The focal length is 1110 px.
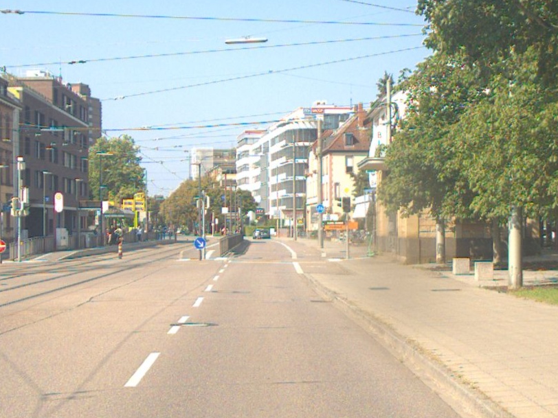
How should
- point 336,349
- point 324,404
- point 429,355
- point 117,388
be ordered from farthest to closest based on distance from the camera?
point 336,349, point 429,355, point 117,388, point 324,404

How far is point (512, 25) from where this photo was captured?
15853 mm

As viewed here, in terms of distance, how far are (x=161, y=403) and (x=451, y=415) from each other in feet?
8.27

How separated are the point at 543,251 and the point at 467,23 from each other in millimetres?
31285

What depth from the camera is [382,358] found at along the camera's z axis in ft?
43.8

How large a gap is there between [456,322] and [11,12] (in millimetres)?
10310

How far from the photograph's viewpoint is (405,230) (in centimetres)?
4590

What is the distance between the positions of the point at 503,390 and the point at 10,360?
621cm

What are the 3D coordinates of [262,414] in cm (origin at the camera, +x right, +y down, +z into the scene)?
(-14, 160, 901)

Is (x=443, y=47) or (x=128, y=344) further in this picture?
(x=443, y=47)

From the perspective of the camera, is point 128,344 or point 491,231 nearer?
point 128,344

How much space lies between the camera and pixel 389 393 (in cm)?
1048

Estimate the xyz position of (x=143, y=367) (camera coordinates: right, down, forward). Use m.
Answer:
(-1.49, 1.66, 12.15)

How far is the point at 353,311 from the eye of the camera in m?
21.6

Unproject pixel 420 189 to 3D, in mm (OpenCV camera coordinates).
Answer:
(4959, -649, 38946)

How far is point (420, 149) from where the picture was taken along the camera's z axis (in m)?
38.4

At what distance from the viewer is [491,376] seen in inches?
424

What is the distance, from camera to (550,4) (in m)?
16.3

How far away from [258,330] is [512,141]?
1160 centimetres

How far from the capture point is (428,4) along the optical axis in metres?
17.1

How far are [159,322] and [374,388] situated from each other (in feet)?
26.1

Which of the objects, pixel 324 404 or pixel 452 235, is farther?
pixel 452 235

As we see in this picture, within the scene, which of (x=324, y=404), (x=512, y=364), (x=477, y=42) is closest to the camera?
(x=324, y=404)
